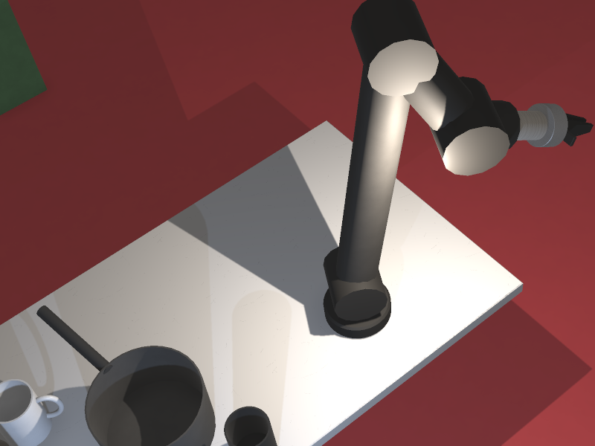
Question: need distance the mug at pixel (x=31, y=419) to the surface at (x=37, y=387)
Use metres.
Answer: 0.13 m

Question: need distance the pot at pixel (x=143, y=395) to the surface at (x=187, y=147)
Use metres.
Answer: 1.57 m

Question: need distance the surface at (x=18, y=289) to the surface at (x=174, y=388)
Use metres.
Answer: 1.32 m

